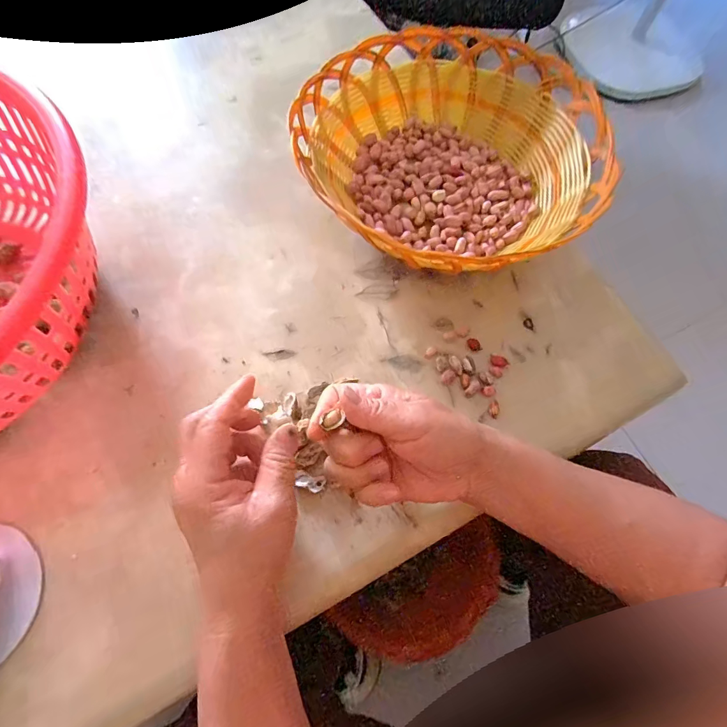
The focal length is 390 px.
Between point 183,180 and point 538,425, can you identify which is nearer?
point 538,425

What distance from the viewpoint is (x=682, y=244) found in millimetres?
1334

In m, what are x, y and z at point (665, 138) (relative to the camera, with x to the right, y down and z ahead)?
(0.992, -0.741, 1.279)

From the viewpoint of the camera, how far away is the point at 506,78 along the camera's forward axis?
0.372 meters

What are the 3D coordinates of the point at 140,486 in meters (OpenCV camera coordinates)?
(-0.166, 0.092, 0.291)

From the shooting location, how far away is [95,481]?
0.293 meters

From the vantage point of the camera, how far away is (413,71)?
37.9 cm

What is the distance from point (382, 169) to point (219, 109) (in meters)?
0.214

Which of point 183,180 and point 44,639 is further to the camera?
point 183,180

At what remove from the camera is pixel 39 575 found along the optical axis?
26.9 centimetres

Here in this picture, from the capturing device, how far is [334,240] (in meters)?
0.376

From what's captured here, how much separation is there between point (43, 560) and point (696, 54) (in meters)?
1.693

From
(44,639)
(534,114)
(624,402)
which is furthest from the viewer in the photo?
(534,114)

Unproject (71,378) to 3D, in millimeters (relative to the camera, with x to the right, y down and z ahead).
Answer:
(-238, 12, 316)

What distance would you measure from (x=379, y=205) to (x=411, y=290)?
81 millimetres

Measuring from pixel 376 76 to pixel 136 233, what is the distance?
27.0 cm

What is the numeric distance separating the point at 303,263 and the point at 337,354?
0.098m

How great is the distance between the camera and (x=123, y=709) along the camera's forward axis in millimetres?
247

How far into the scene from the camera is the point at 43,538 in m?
0.278

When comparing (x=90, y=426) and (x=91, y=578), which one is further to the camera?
(x=90, y=426)

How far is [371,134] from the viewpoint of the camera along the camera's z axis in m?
0.379

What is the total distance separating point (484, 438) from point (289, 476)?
0.122 m

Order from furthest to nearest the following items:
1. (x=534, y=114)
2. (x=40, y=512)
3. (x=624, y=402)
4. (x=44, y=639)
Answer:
(x=534, y=114), (x=624, y=402), (x=40, y=512), (x=44, y=639)
